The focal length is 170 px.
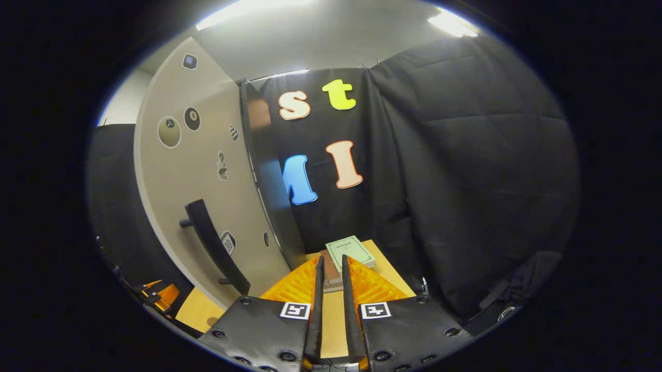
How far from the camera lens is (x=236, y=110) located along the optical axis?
0.35 metres

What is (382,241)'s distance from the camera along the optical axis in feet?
3.45

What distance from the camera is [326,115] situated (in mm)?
941

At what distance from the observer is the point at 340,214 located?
3.387 feet

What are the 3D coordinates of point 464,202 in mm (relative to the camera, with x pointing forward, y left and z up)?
(642, -666, -70)

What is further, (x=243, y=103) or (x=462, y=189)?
(x=462, y=189)

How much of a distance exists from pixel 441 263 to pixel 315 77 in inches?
63.30

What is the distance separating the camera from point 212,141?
23.3cm

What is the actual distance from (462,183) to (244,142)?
3.038ft

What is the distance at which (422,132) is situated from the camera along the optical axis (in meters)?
0.78

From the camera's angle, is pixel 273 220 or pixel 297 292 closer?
pixel 297 292

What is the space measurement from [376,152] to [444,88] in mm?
634

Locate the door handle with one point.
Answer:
[214, 245]

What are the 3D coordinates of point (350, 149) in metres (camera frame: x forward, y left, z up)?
(0.998, -0.114, 0.285)

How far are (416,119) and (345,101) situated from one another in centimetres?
48.2

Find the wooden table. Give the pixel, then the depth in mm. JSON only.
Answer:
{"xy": [393, 274], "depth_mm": 629}

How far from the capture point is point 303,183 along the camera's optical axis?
0.94 m

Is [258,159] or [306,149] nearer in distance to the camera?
[258,159]

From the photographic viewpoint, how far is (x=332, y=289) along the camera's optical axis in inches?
23.48
